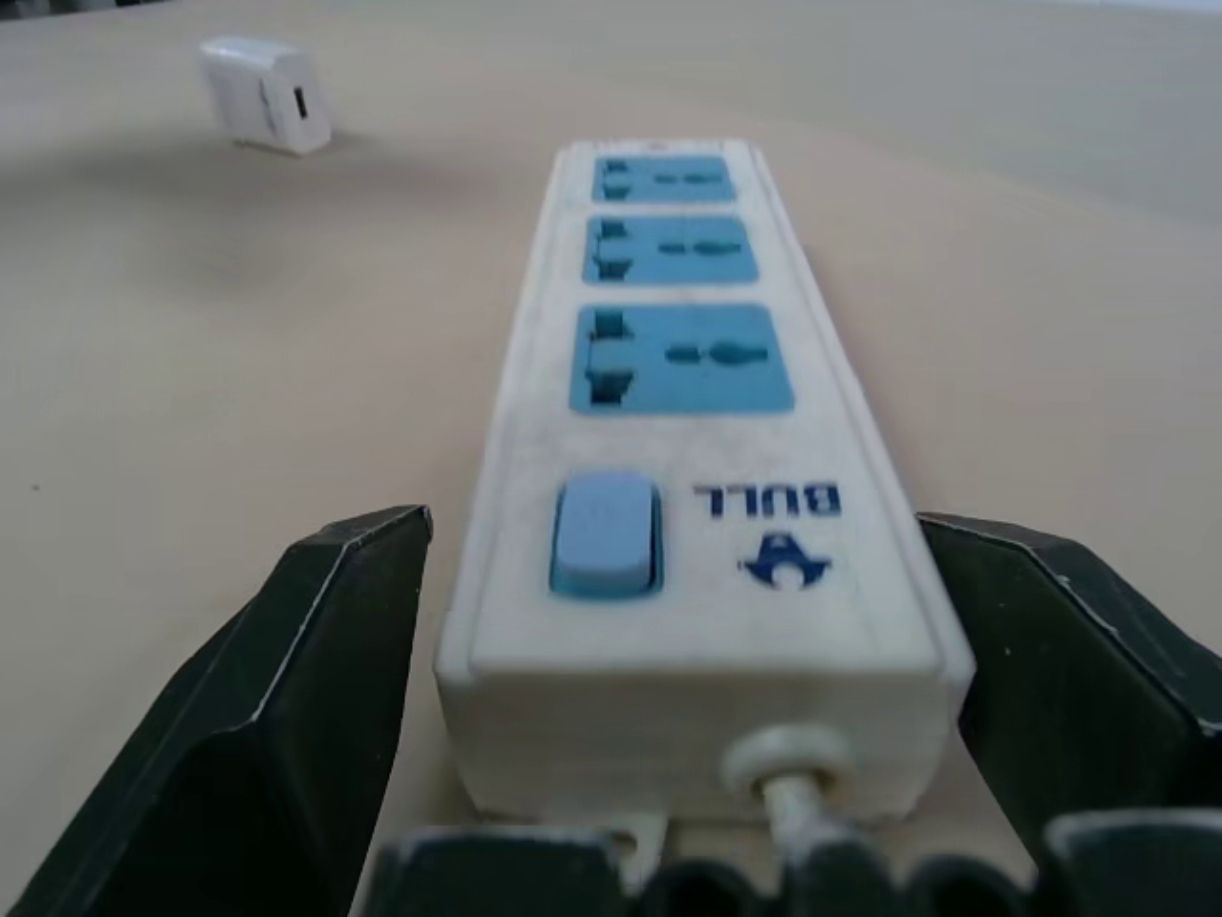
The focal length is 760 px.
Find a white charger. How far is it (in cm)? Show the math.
Position in the image: (268, 94)
Endpoints: (247, 38), (287, 152)
Size in pixels = sqrt((287 - 247)^2 + (152 - 38)^2) = 121 px
Physical size: about 4.4 cm
Depth = focal length * physical size / size in pixels = 760 * 4.4 / 121 = 27.6 cm
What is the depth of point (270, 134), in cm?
29.4
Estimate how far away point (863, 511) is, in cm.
8.9
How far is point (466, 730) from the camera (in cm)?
7.9
